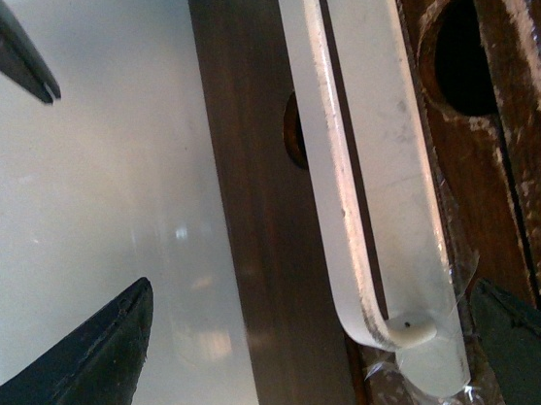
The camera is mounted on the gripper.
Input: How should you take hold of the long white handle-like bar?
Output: Grip it gently across its narrow width.
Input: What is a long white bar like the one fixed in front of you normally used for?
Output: Pulling something open or closed.
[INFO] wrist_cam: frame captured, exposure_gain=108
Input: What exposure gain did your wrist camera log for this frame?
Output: 108
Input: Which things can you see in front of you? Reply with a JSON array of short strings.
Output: ["white handle-like bar", "dark brown wood with round holes", "glossy white surface", "clear tape or plastic film", "dark gripper fingers"]
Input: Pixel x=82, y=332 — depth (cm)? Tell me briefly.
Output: I'd say 7.8 cm.
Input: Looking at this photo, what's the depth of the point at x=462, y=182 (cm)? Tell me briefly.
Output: Roughly 11.8 cm.
